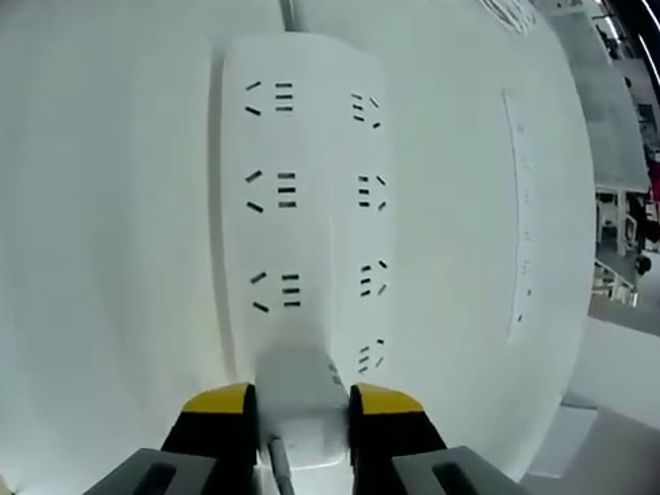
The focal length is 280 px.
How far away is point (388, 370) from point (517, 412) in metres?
0.390

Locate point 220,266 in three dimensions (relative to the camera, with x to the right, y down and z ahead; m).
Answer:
(-0.056, 0.009, 0.137)

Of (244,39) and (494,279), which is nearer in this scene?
(244,39)

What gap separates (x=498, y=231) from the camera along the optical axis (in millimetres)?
245

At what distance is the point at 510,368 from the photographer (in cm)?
29.8

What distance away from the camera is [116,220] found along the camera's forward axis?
0.111 m

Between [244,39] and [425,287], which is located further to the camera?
[425,287]

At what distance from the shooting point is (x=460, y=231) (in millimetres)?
215

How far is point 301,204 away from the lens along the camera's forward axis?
0.124 metres

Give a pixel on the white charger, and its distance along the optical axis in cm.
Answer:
(301, 408), 8.4 cm

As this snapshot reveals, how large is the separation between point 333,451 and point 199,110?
0.169 meters

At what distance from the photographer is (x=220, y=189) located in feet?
0.439

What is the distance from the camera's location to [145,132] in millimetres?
114

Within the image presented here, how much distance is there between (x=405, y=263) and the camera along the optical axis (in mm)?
190

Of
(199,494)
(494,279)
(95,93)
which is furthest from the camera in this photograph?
(494,279)

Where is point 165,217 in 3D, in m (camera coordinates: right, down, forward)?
(-0.081, -0.016, 0.123)

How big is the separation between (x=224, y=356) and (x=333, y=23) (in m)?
0.228

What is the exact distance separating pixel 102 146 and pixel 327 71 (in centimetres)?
12.3
